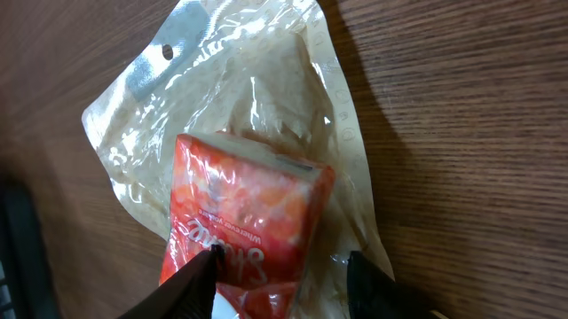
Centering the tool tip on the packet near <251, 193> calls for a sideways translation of 0.9 cm left.
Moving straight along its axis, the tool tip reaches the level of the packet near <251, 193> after 0.8 cm.
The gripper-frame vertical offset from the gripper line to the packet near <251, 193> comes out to 2.2 cm up.
